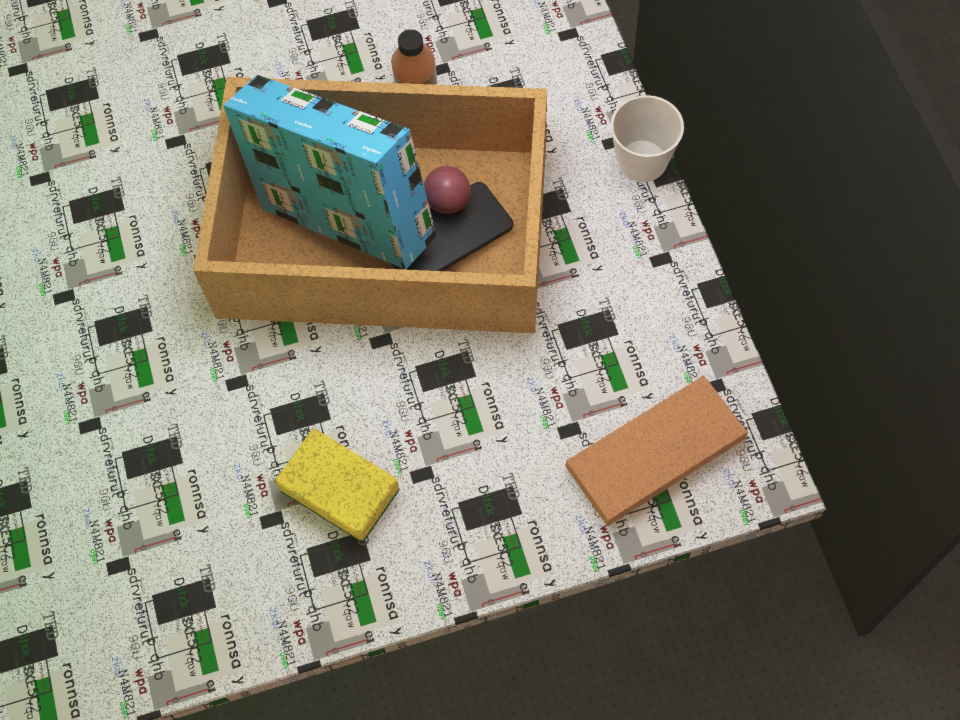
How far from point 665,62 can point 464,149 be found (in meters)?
0.907

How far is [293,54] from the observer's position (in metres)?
1.785

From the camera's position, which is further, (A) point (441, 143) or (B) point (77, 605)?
(A) point (441, 143)

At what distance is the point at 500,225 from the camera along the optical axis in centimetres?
165.0

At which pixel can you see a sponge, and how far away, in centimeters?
[338, 485], 150.3 centimeters

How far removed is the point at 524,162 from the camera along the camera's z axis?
1702 mm

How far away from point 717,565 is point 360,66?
1.135 m

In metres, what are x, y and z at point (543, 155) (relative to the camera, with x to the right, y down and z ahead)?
(0.073, -0.236, 1.583)

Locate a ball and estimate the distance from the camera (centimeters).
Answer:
(447, 189), 159.9 centimeters

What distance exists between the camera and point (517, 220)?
5.474ft

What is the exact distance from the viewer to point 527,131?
1.665m

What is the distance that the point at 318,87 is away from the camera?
1.617 metres

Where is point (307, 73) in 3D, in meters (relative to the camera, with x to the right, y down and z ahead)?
(-0.223, -0.370, 1.772)

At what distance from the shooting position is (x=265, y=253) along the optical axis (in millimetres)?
1662

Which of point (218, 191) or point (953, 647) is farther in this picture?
point (953, 647)

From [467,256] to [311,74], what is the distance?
33.9cm

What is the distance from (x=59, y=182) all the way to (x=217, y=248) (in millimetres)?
285

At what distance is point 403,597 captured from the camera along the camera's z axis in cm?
148.5

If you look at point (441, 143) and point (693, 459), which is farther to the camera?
point (441, 143)
